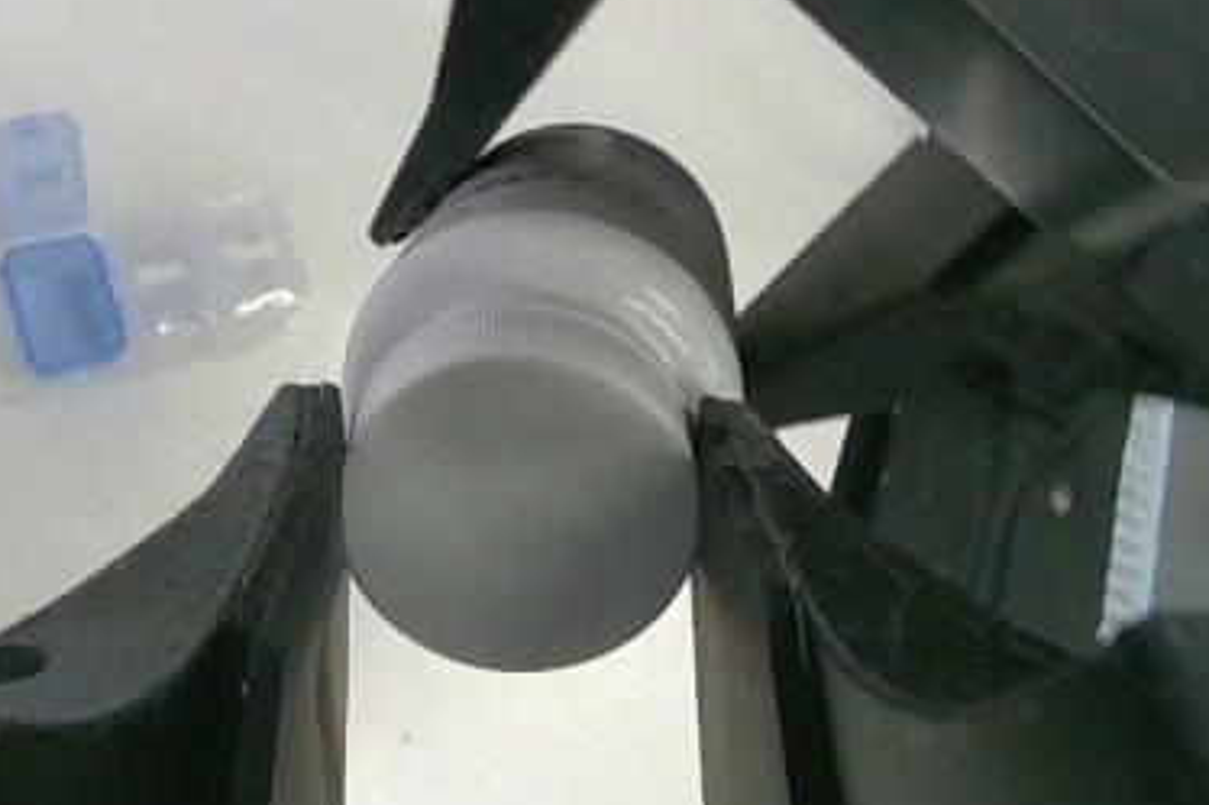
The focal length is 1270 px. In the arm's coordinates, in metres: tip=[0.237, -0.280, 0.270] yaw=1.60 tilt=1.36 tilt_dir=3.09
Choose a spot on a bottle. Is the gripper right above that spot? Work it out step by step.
Bottle: pixel (541, 341)
Spot straight below the gripper: (527, 420)
Gap right in the picture ≈ -0.006 m
Gap up in the picture ≈ 0.000 m
Picture right, in the arm's axes = (cos(yaw), sin(yaw)) = (cos(1.60), sin(1.60)) = (-0.029, 1.000)
Picture up, in the arm's axes = (-sin(yaw), cos(yaw)) = (-1.000, -0.029)
Move = gap right * picture right + gap up * picture up = -0.006 * (-0.029, 1.000) + 0.000 * (-1.000, -0.029) = (0.000, -0.006) m
New position = tip + move = (0.237, -0.280) + (0.000, -0.006) = (0.237, -0.286) m
Length of the move = sqrt(0.000^2 + (-0.006)^2) = 0.006 m
Lined up (within 0.02 m)? 0.006 < 0.02, so yes
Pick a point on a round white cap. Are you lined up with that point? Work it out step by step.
Round white cap: pixel (522, 467)
Spot straight below the gripper: (527, 420)
Gap right in the picture ≈ -0.005 m
Gap up in the picture ≈ -0.011 m
Picture right, in the arm's axes = (cos(yaw), sin(yaw)) = (cos(1.60), sin(1.60)) = (-0.029, 1.000)
Picture up, in the arm's axes = (-sin(yaw), cos(yaw)) = (-1.000, -0.029)
Move = gap right * picture right + gap up * picture up = -0.005 * (-0.029, 1.000) + (-0.011) * (-1.000, -0.029) = (0.011, -0.005) m
New position = tip + move = (0.237, -0.280) + (0.011, -0.005) = (0.248, -0.285) m
Length of the move = sqrt(0.011^2 + (-0.005)^2) = 0.012 m
Lined up (within 0.02 m)? 0.012 < 0.02, so yes
